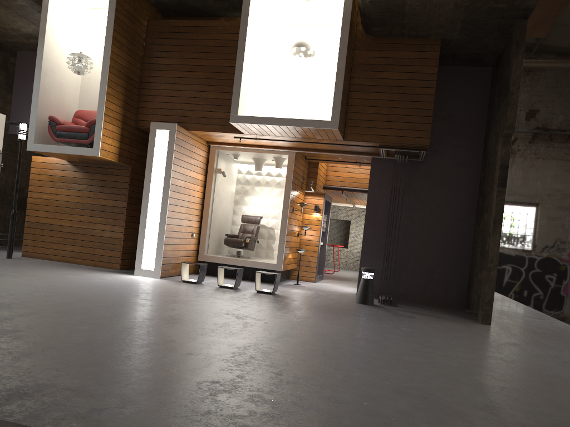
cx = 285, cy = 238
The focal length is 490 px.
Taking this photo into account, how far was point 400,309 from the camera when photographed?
911cm

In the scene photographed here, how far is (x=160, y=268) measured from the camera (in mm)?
9736

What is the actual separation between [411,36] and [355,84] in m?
1.32

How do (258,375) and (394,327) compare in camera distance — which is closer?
(258,375)

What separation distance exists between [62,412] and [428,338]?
4.80 meters

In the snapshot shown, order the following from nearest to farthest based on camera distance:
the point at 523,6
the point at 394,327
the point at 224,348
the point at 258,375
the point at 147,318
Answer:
the point at 258,375 → the point at 224,348 → the point at 147,318 → the point at 394,327 → the point at 523,6

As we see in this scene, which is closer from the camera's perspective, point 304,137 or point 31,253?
point 304,137

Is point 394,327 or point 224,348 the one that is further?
point 394,327

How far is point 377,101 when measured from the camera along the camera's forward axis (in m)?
9.36

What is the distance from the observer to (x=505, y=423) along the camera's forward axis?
11.2 ft

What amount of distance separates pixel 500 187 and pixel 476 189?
2009 mm

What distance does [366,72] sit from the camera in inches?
371

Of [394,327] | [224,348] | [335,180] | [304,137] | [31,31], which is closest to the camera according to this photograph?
[224,348]

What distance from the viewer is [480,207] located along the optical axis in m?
9.82

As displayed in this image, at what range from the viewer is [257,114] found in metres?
10.1

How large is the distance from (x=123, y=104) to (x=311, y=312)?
584cm

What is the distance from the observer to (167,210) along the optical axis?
383 inches

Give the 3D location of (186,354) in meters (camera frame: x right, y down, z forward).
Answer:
(-0.85, 1.02, 4.28)

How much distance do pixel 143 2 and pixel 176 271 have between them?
222 inches

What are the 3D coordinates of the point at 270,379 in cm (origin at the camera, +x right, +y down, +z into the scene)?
(-11, 110, 384)

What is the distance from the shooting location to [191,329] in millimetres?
5351

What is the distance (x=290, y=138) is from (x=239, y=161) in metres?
3.28

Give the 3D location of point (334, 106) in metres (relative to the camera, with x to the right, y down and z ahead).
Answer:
(0.86, -2.30, 8.59)
